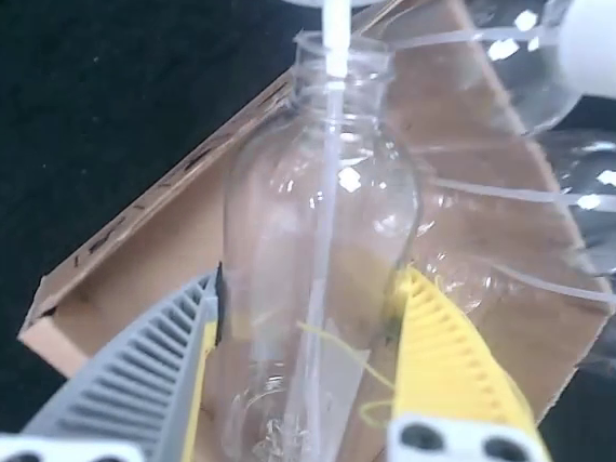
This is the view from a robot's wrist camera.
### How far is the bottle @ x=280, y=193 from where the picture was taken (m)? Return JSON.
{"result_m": 0.103}

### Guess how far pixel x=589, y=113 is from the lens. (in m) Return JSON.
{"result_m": 0.255}

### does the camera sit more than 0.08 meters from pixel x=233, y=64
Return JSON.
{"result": true}

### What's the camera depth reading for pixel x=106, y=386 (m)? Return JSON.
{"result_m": 0.087}

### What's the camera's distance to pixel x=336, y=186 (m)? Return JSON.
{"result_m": 0.101}

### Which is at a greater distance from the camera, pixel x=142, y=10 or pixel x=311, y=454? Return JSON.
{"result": "pixel x=142, y=10"}

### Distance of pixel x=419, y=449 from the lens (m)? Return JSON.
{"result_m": 0.077}

